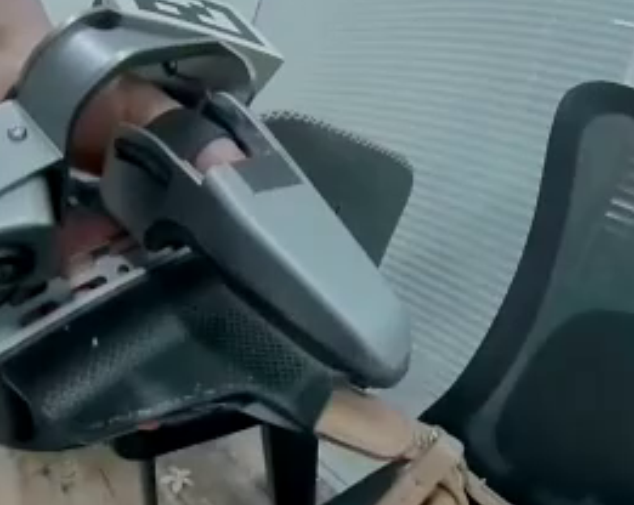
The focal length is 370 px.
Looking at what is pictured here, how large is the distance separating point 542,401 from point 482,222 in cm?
35.1

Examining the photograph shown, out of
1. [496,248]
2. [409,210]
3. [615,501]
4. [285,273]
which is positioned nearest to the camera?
[285,273]

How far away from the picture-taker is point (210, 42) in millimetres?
142

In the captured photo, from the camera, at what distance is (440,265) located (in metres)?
0.656

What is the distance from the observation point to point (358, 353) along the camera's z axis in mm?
108

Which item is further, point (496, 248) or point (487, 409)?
point (496, 248)

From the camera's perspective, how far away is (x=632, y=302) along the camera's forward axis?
0.984ft

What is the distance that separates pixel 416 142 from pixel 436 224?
0.562ft

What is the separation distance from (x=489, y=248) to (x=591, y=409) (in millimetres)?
341

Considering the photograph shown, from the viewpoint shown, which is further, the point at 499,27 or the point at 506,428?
the point at 499,27

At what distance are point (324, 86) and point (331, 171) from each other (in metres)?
0.573

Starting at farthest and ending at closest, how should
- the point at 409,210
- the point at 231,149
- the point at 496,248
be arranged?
the point at 409,210, the point at 496,248, the point at 231,149

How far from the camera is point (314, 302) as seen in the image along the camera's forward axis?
0.110 metres

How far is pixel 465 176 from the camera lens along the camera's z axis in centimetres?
63.1

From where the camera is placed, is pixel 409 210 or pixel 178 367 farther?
pixel 409 210

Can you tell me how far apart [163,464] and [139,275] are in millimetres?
900

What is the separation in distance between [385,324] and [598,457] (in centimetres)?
37.1

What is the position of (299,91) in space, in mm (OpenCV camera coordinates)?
(-50, -418, 955)

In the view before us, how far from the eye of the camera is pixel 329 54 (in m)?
0.887

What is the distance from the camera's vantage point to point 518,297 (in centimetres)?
37.5

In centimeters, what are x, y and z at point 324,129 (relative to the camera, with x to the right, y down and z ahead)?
(0.6, -12.5, 37.8)

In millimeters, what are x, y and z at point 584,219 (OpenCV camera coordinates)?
(302, -51, 361)

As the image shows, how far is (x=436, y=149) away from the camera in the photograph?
0.676 metres
